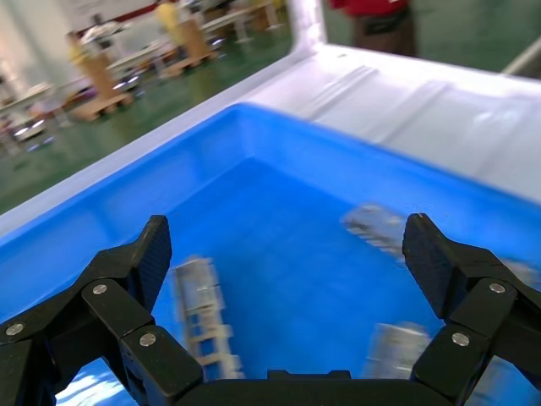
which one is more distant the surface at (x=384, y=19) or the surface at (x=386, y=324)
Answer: surface at (x=384, y=19)
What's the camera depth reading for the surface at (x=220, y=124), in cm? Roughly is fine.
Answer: 43
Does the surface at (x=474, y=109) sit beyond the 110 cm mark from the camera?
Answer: No.
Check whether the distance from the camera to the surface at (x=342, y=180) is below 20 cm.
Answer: No.
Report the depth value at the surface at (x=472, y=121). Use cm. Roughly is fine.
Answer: 47
